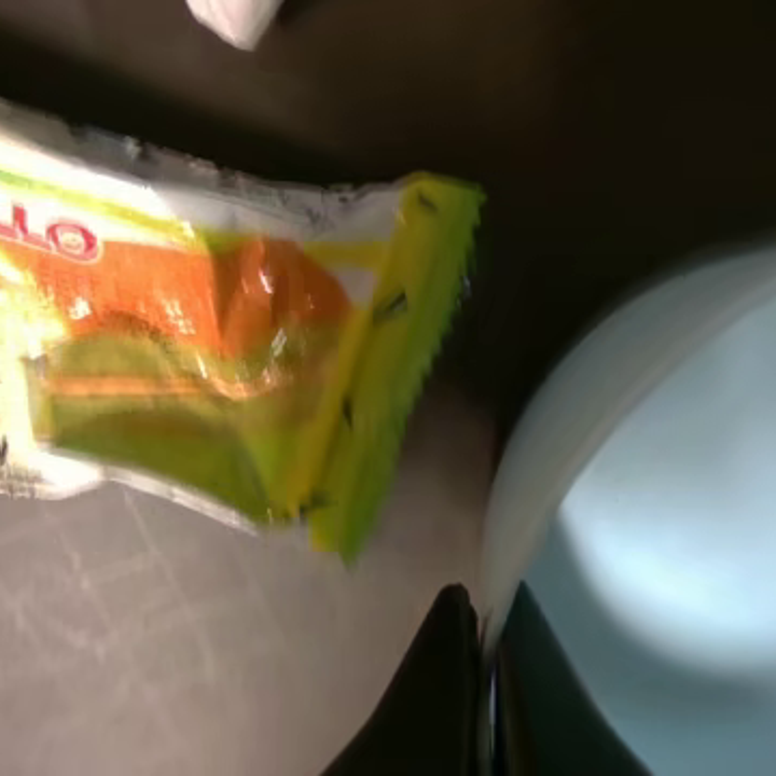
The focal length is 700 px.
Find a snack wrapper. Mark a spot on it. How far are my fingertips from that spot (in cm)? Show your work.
Where the fingertips would meet: pixel (468, 641), depth ≈ 9.5 cm
Snack wrapper: pixel (156, 348), depth ≈ 10.0 cm
Forward = object depth − fingertip depth = 10.0 − 9.5 = 0.5 cm
Right of the fingertips ≈ -4.5 cm
Down from the fingertips ≈ -4.0 cm
Distance = √(forward² + right² + down²) = √(0.5² + (-4.5)² + (-4.0)²) = 6.0 cm
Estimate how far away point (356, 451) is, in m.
0.099
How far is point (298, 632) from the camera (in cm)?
13.0
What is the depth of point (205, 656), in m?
0.128
